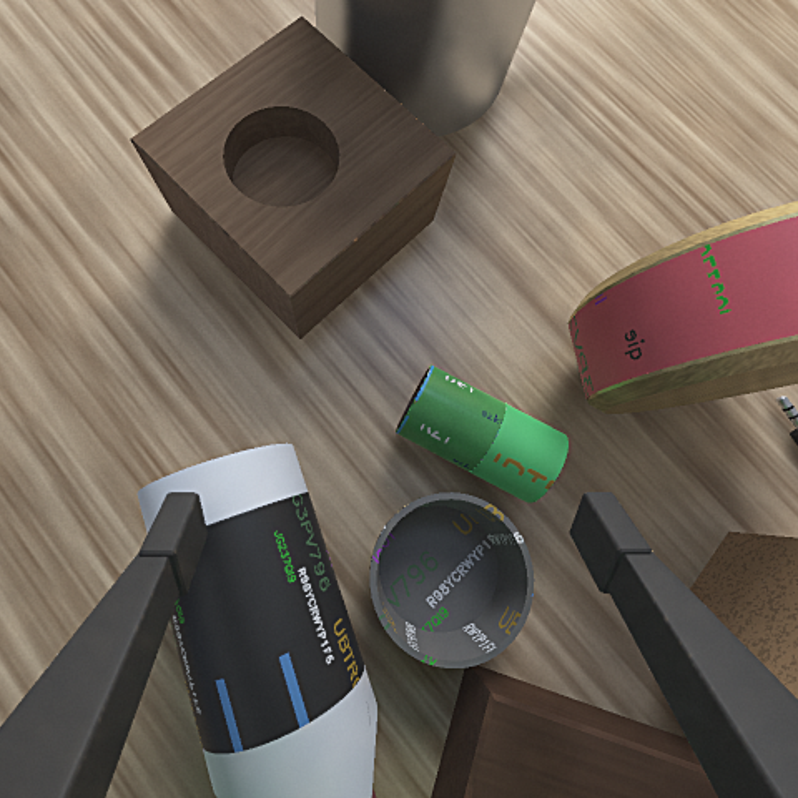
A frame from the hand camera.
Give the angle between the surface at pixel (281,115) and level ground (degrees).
89°.
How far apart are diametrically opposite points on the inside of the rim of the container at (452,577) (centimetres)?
4.5 cm.
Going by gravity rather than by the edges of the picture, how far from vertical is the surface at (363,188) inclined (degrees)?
90°.
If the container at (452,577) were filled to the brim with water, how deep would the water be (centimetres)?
1.9 cm.
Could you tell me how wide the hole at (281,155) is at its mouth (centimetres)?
3.6 cm.
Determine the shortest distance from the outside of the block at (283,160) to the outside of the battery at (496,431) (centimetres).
4.2 cm.
